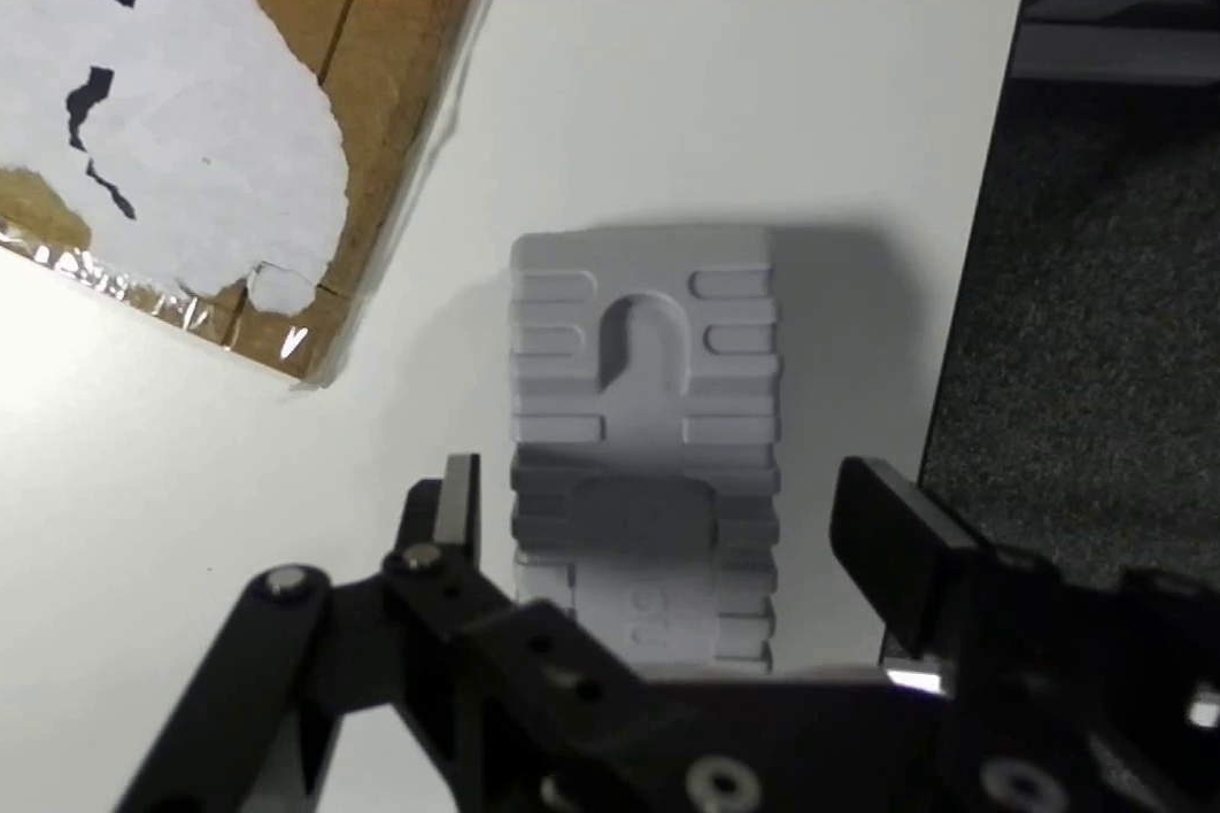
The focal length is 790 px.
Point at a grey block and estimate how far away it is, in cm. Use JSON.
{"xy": [642, 430], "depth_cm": 15.4}
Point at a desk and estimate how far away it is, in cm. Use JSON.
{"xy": [72, 504], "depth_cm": 23.1}
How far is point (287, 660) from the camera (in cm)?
9.5
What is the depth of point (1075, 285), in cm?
88.3
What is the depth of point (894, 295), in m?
0.197
